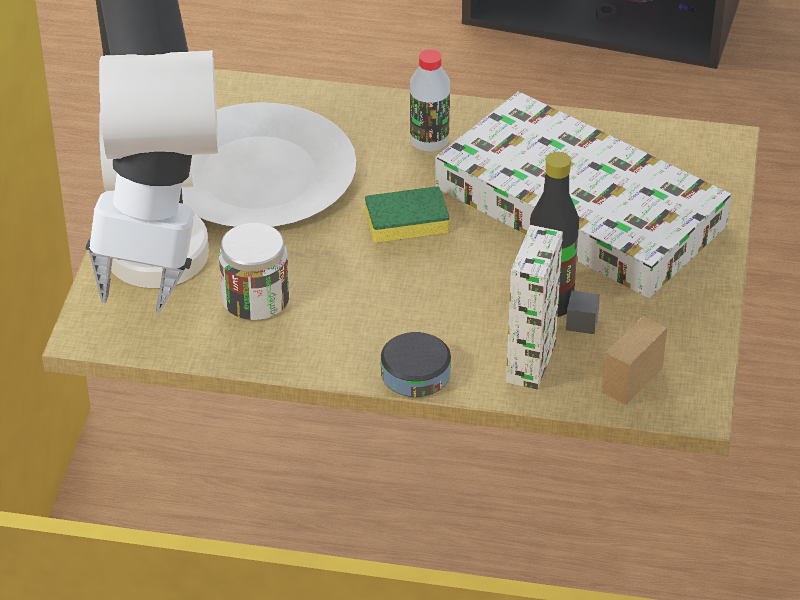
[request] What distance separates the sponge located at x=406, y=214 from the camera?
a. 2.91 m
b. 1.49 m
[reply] a.
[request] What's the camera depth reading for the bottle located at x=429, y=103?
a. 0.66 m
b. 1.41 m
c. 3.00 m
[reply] c.
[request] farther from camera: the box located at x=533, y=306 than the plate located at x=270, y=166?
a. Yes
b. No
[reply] b.
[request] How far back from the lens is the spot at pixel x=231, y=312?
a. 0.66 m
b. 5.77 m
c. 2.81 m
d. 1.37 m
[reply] c.
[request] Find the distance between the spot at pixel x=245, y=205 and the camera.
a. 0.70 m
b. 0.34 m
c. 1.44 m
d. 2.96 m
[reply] d.
